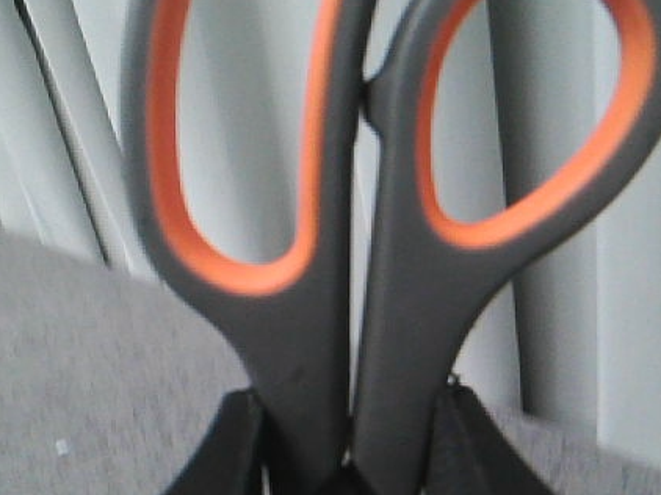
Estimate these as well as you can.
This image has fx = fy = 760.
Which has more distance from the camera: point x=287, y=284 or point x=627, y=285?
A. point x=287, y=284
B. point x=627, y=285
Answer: B. point x=627, y=285
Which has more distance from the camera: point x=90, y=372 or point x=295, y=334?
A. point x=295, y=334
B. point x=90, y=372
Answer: B. point x=90, y=372
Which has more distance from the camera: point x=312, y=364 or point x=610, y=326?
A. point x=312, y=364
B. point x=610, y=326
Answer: B. point x=610, y=326
